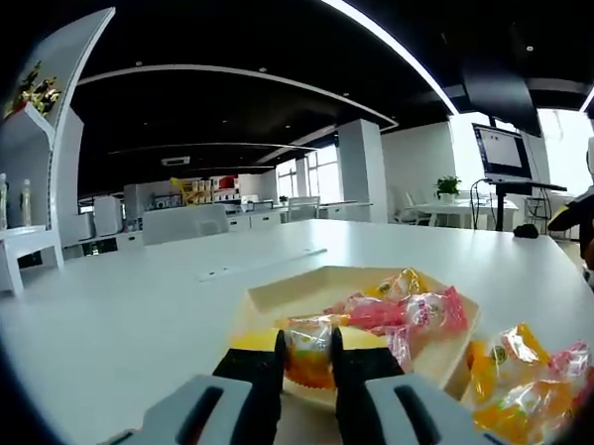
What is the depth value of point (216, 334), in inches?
approximately 7.0 inches
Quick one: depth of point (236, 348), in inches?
approximately 3.2 inches
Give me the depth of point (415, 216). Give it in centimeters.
approximately 253.9 centimeters
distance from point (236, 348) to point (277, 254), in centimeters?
approximately 41.0 centimeters
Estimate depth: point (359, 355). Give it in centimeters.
approximately 7.0 centimeters
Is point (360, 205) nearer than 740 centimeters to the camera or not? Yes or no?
yes
